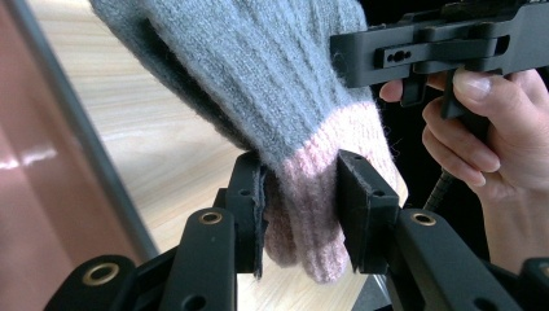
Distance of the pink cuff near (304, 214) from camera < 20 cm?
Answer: yep
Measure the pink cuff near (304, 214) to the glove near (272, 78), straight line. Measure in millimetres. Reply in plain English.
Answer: distance from the pink cuff near (304, 214) to the glove near (272, 78) is roughly 45 mm
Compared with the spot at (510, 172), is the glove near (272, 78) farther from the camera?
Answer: nope
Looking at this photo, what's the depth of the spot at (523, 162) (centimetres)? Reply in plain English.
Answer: The distance from the camera to the spot at (523, 162) is 16.9 cm.
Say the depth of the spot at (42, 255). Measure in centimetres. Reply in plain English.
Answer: The spot at (42, 255) has a depth from the camera of 15.7 cm.
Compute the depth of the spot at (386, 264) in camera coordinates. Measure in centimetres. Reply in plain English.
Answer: In camera coordinates, the spot at (386, 264) has a depth of 7.8 cm.
